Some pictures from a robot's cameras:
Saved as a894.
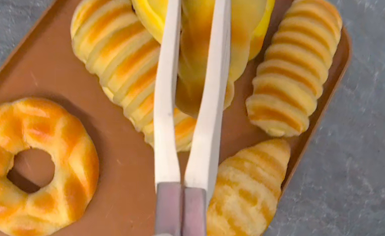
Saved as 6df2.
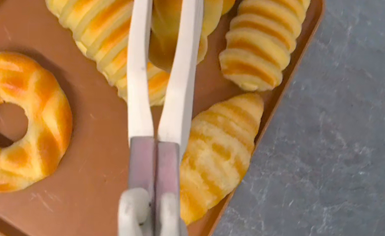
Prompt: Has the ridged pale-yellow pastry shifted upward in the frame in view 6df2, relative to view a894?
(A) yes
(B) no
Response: (A)

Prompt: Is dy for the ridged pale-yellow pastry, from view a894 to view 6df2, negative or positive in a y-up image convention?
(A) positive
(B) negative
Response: (A)

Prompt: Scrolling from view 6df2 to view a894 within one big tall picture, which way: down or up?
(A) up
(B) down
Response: (A)

